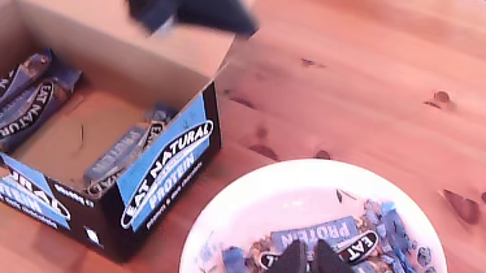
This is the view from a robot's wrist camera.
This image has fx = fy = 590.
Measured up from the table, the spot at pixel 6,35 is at 5.2 cm.
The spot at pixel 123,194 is 7.2 cm above the table.
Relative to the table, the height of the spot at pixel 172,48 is 9.1 cm.
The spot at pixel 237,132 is 0.0 cm above the table.
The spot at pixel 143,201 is 4.5 cm above the table.
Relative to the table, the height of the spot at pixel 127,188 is 7.4 cm.
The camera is 41.4 cm above the table.
